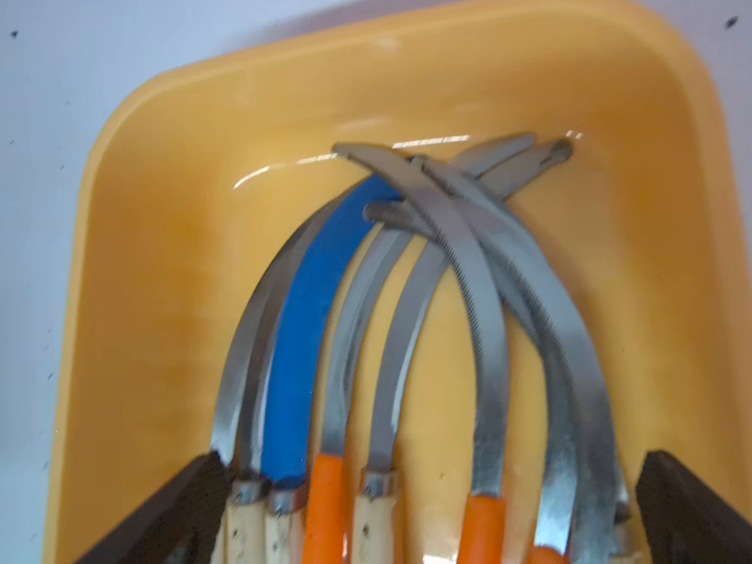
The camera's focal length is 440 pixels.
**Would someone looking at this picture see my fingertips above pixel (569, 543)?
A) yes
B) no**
A

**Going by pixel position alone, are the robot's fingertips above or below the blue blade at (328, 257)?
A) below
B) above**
A

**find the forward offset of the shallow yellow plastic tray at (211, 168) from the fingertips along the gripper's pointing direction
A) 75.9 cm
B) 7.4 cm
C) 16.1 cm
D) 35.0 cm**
C

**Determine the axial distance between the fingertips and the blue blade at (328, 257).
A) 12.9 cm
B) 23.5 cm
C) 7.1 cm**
A

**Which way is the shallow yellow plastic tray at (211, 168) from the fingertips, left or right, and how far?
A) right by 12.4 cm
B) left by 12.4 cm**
B

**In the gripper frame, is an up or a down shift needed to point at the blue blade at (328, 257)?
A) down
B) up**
A

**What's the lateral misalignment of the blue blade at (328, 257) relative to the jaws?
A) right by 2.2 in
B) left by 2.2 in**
B

